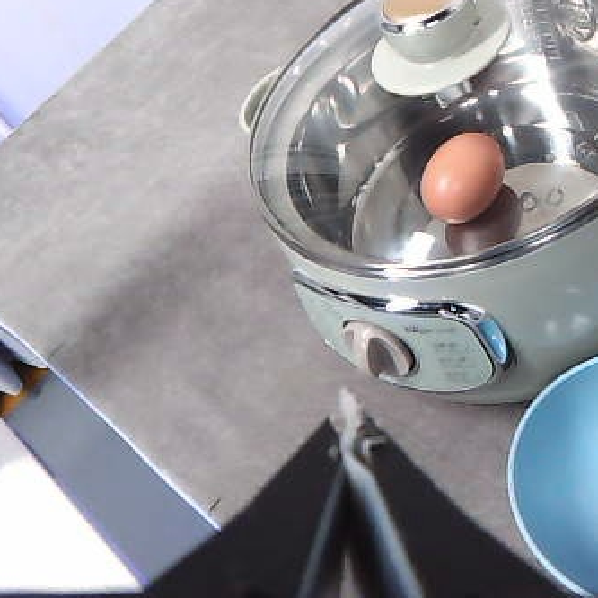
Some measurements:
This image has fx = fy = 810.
[request] Pick the larger one by real-world size: the brown egg @ (462,182) or the lid @ (561,43).
[reply] The lid
[request] If the robot picked up the brown egg @ (462,182), which horizontal direction would it need to carry it to reach the lid @ (561,43)?
[reply] Right
[request] Using the lid @ (561,43) as the origin, is the brown egg @ (462,182) up or down along the image's vertical axis?
[reply] Down
